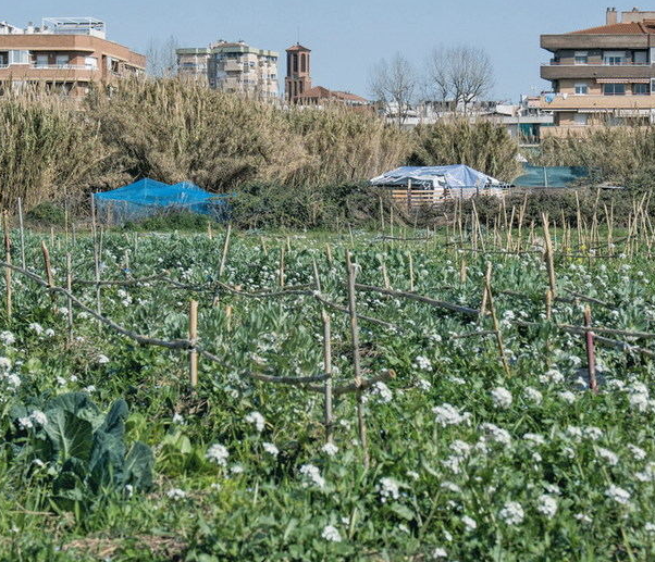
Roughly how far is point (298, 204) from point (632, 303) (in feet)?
87.4

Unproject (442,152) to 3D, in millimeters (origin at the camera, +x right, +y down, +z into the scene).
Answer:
(3315, -3707, 57138)

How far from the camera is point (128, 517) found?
7.18 m

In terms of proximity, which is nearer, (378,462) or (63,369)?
(378,462)

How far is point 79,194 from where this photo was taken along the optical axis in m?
43.2

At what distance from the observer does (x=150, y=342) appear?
32.5 ft

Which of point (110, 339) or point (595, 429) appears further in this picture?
point (110, 339)

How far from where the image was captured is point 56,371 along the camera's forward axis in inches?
422

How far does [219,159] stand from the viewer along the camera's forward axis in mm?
47178

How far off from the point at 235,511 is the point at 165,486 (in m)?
1.35

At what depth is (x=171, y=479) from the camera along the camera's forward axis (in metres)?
8.32

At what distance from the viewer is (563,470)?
7701 mm

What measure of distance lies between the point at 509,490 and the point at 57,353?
583 centimetres

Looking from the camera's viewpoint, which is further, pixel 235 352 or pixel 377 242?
pixel 377 242

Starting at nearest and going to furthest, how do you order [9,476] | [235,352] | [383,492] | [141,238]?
[383,492] → [9,476] → [235,352] → [141,238]

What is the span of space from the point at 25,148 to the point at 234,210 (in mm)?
4817

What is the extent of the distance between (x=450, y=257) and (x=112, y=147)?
75.5ft

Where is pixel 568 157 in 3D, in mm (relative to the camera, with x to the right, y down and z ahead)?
(8704, -4480, 71466)

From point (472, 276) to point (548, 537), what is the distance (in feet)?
39.6

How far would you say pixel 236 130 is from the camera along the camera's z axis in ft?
157

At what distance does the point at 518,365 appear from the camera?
11350mm

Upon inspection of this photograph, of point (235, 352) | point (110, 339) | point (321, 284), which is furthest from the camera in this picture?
point (321, 284)

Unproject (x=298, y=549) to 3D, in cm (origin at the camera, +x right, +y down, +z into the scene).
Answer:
(-9, 85, 624)
